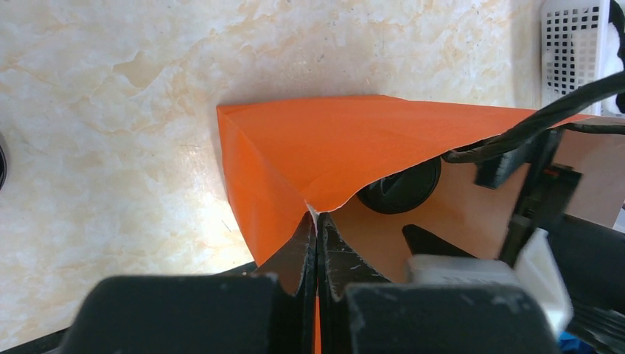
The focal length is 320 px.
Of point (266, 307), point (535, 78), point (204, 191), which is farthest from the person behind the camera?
point (535, 78)

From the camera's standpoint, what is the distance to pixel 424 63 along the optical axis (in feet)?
1.405

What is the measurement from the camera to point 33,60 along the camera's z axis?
26.7 centimetres

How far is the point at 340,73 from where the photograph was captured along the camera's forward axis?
384 millimetres

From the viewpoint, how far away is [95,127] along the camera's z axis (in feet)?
0.978

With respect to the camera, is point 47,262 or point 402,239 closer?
point 402,239

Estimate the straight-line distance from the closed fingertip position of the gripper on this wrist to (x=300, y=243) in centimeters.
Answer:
4.9

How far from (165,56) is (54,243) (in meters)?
0.215

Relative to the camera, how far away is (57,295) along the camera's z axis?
0.326 meters

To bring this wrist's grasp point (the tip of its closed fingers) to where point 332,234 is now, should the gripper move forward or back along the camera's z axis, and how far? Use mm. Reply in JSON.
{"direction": "back", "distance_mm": 40}

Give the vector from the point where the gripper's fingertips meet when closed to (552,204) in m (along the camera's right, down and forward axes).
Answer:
(0.125, -0.005, 0.019)

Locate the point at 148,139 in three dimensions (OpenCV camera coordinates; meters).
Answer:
(-0.171, -0.038, 0.320)

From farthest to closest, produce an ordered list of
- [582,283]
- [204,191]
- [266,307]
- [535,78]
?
[535,78] > [204,191] > [582,283] > [266,307]

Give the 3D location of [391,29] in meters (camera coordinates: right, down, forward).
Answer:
(0.092, -0.183, 0.394)

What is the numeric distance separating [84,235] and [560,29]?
0.666m

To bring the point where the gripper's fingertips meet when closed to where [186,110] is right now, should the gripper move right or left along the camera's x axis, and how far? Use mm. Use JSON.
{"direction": "left", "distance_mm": 135}

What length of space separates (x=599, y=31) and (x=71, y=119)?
2.002 ft

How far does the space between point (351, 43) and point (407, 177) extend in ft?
0.609

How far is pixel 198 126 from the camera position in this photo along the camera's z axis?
0.335 m

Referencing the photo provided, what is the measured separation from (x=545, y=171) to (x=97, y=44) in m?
0.362

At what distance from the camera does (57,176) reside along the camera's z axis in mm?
297

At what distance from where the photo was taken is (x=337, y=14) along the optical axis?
14.23 inches

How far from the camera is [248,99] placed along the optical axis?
34.9 centimetres

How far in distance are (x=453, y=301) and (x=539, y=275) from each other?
15.4 centimetres

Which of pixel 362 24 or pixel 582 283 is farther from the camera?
pixel 362 24

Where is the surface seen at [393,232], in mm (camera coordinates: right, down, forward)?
(69, 51, 290)

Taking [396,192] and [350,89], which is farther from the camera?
[350,89]
